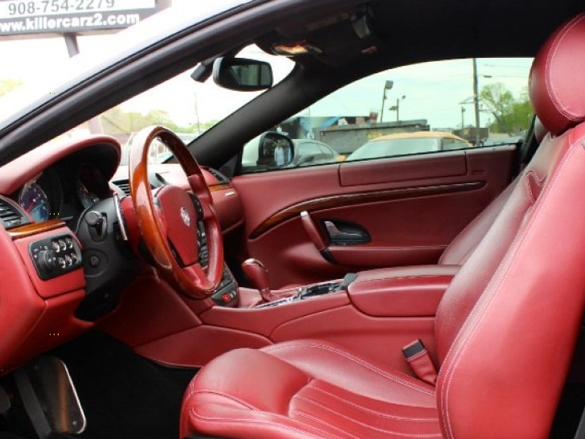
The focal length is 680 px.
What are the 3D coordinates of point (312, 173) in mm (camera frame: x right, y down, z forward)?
(96, -223, 3322)

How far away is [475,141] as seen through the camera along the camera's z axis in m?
3.19

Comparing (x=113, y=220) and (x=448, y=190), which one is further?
(x=448, y=190)

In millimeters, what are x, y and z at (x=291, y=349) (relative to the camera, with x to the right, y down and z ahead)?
(-3, 389, 2040)

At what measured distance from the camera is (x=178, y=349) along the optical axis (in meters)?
2.38

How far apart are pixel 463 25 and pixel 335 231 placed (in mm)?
1125

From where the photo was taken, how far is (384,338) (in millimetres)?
2166

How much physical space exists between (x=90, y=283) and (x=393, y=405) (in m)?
0.94

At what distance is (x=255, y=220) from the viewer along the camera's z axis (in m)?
3.37

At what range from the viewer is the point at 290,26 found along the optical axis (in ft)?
7.62

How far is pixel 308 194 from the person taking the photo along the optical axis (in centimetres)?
332

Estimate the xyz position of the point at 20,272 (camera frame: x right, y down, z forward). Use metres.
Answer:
(-0.64, 0.13, 1.61)

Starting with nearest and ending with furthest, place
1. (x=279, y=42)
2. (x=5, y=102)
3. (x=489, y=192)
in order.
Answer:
1. (x=5, y=102)
2. (x=279, y=42)
3. (x=489, y=192)

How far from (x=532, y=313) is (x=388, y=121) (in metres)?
2.10

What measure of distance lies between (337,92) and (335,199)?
0.51 m

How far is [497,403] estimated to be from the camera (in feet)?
3.97

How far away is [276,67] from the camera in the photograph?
2938mm

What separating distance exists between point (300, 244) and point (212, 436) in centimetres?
188

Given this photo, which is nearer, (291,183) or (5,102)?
(5,102)

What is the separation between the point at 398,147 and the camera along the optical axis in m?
3.25

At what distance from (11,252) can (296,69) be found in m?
1.75

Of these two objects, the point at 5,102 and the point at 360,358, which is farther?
the point at 360,358

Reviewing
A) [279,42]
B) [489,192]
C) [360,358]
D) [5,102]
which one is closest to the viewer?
[5,102]
